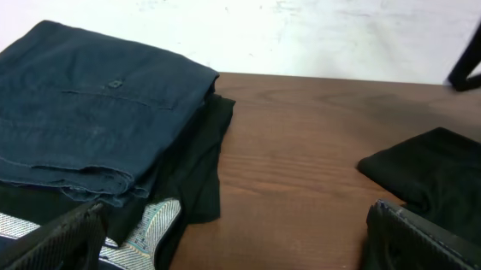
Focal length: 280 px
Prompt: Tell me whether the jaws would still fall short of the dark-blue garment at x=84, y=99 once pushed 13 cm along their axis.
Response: yes

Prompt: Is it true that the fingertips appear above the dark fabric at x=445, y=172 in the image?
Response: No.

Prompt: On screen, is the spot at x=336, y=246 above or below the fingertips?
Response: The spot at x=336, y=246 appears below the fingertips in the 2D image.

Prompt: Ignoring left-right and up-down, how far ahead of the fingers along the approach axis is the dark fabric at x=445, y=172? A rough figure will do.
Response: Still 22 cm.

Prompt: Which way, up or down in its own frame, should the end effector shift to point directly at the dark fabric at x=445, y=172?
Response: In the gripper frame, the vertical direction toward the dark fabric at x=445, y=172 is down.

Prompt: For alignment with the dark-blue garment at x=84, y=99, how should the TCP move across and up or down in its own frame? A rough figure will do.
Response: It's 15 cm to the left and 3 cm down in the gripper's frame.

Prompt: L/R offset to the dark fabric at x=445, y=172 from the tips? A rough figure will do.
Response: Estimate: 27 cm to the right.

